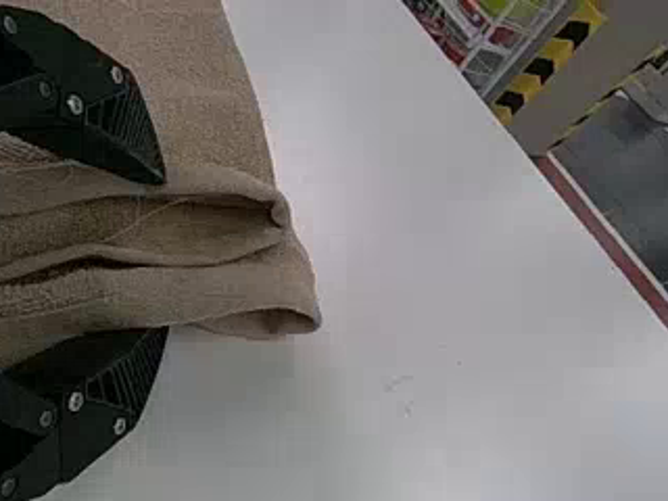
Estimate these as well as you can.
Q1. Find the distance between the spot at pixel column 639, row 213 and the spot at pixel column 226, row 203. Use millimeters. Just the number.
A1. 3685

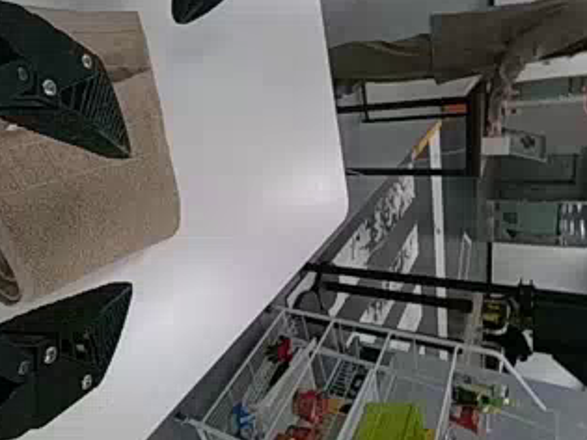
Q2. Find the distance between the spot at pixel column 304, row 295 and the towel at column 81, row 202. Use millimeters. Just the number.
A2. 2092

